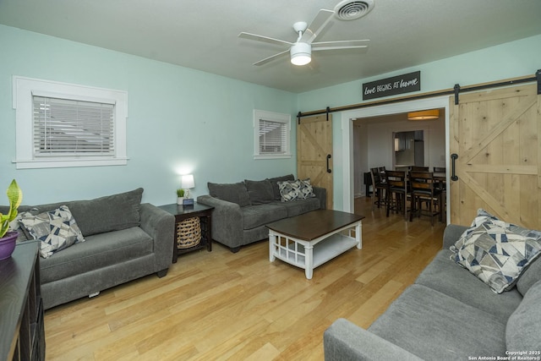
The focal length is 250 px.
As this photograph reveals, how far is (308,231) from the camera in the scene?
286 centimetres

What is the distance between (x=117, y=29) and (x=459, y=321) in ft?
12.2

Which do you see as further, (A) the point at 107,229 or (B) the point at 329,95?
(B) the point at 329,95

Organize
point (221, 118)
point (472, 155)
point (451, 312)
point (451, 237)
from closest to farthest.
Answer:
point (451, 312) < point (451, 237) < point (472, 155) < point (221, 118)

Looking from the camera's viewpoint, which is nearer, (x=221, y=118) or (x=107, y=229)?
(x=107, y=229)

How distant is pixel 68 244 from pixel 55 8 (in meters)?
2.16

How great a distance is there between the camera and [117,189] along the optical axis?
129 inches

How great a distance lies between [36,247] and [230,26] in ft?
8.23

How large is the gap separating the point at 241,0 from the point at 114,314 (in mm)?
2918

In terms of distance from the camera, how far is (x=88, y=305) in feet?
7.52

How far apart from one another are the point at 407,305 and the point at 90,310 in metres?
2.51

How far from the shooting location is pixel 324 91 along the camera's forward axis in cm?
511

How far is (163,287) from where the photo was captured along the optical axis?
258 cm

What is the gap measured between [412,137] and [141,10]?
310 inches

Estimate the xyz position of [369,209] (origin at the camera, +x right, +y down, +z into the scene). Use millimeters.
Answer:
(2428, 702, 6176)

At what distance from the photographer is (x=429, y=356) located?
1067 mm

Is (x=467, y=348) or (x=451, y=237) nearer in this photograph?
(x=467, y=348)

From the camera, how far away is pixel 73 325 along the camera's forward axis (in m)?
2.03

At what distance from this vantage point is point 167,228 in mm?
2760

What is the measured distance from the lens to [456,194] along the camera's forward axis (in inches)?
142

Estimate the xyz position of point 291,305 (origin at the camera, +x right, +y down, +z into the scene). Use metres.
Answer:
(0.18, 1.11, 2.24)

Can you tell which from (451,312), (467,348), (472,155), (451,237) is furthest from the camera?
(472,155)

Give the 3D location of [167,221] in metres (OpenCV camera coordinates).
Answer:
(-1.12, 0.44, 2.75)
